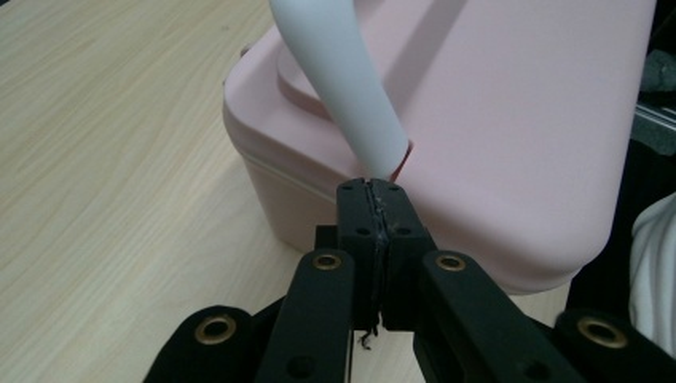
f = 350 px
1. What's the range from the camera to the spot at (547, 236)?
Maybe 127 millimetres.
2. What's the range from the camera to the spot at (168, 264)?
Maybe 251 millimetres.
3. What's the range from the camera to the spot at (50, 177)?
Maybe 274 millimetres.
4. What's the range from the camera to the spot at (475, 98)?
Maybe 157 millimetres.
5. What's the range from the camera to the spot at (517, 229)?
Maybe 128 millimetres.
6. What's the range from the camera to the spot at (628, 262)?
Maybe 321 millimetres.
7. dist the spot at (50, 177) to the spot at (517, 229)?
Looks like 331 millimetres.
